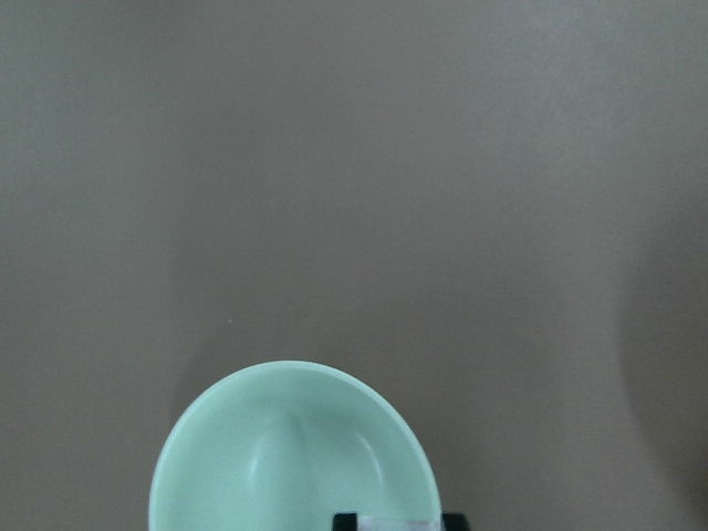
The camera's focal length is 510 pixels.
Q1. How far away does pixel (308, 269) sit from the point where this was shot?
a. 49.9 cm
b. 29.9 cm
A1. b

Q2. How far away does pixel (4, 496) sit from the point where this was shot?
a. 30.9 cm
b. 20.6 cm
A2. a

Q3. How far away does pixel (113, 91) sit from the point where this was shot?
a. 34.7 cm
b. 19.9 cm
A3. a

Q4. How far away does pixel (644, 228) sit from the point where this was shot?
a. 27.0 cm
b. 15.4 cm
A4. a

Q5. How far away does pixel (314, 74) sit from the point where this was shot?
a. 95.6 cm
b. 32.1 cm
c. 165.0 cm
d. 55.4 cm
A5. b

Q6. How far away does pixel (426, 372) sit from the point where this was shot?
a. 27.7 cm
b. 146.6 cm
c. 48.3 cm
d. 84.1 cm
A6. a

